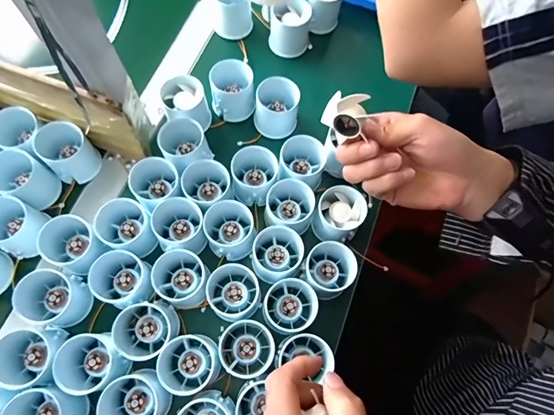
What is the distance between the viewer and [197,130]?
41.5cm

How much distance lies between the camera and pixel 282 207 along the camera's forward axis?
0.403 metres

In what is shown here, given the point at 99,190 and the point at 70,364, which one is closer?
the point at 70,364

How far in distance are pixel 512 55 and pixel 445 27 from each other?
64 mm

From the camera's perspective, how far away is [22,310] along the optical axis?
329 millimetres

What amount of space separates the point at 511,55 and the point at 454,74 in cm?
4.7

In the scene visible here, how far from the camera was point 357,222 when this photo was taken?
1.255ft

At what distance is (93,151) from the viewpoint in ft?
1.428

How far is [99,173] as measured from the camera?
440mm

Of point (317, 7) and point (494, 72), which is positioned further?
point (317, 7)

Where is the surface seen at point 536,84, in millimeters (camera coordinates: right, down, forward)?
(253, -119, 355)

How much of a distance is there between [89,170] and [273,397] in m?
0.349

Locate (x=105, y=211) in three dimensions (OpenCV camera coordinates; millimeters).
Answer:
(-190, 5, 394)

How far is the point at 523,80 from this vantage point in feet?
1.151

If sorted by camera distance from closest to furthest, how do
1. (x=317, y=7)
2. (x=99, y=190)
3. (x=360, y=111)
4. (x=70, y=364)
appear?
(x=360, y=111) < (x=70, y=364) < (x=99, y=190) < (x=317, y=7)

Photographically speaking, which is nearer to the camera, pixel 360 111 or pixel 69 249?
pixel 360 111

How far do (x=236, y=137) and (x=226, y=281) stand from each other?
198 millimetres

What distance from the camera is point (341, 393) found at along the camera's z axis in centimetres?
23.2

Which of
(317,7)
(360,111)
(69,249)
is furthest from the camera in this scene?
(317,7)

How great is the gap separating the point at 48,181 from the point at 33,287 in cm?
12.7

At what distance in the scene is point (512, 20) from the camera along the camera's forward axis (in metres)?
0.316

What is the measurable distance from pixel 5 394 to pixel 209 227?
23.6cm

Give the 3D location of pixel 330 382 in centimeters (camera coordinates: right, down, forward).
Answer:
(3.8, 12.3, 24.1)
